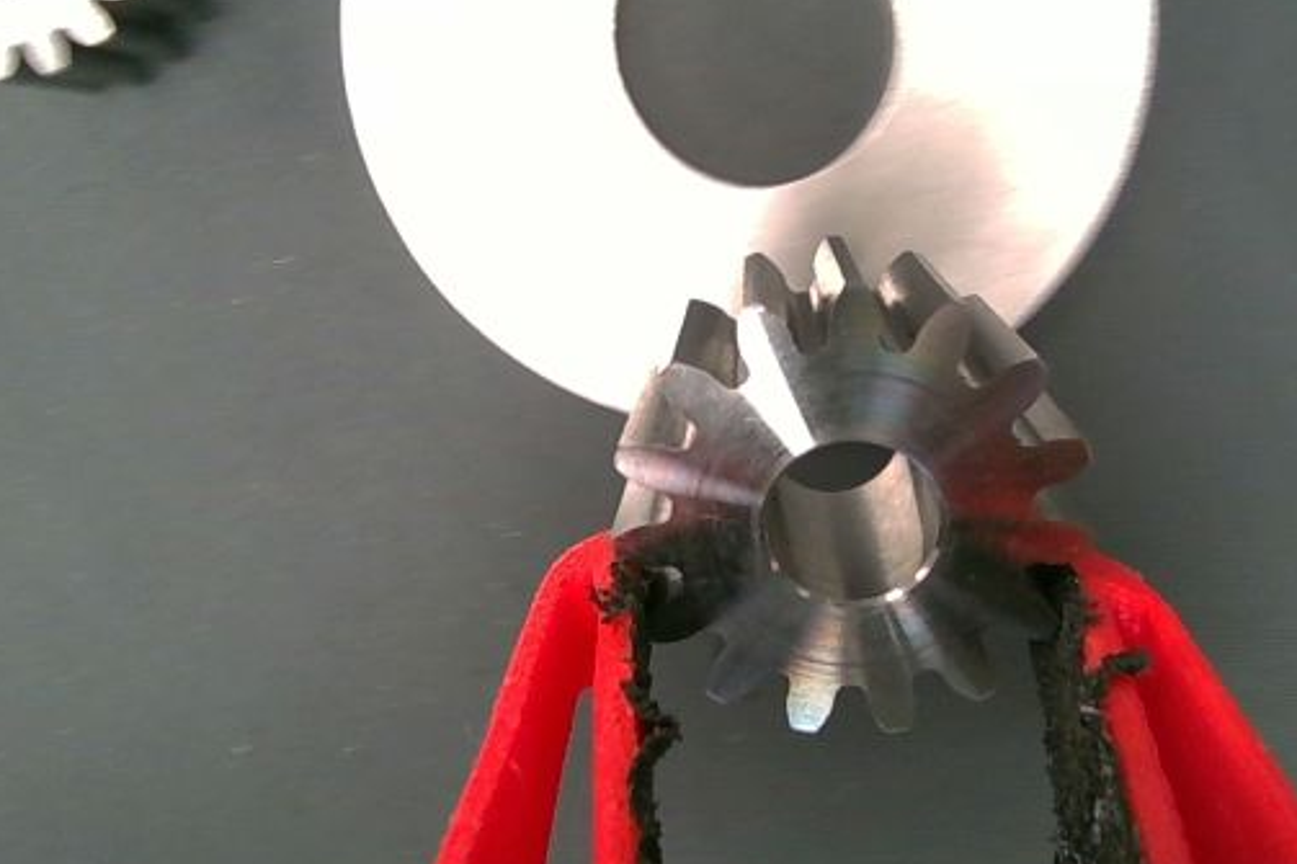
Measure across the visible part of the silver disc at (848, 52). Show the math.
True size: about 13.8 cm
Opposite edges: (344, 52), (1151, 52)
Size in pixels = 1151 - 344 = 807 px
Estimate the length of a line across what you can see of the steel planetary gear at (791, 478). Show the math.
True size: about 3.5 cm
Opposite edges: (619, 443), (1013, 525)
Size in pixels = sqrt((1013 - 619)^2 + (525 - 443)^2) = 402 px
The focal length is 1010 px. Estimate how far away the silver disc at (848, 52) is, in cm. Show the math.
Distance = focal length * true size / size in pixels = 1010 * 13.8 / 807 = 17.3 cm
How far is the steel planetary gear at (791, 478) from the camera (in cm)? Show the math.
Distance = focal length * true size / size in pixels = 1010 * 3.5 / 402 = 8.8 cm
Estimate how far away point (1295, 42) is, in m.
0.179
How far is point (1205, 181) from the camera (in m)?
0.182
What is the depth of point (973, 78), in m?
0.173
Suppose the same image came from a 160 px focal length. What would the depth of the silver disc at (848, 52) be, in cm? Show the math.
Distance = focal length * true size / size in pixels = 160 * 13.8 / 807 = 2.7 cm
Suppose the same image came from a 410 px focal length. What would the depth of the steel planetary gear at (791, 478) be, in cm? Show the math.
Distance = focal length * true size / size in pixels = 410 * 3.5 / 402 = 3.6 cm
